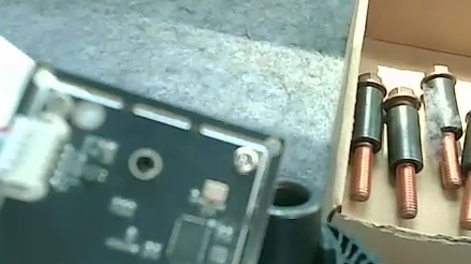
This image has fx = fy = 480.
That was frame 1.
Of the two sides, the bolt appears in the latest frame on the right.
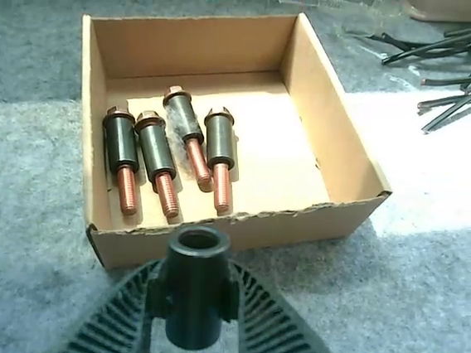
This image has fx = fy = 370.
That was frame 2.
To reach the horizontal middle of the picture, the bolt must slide right.
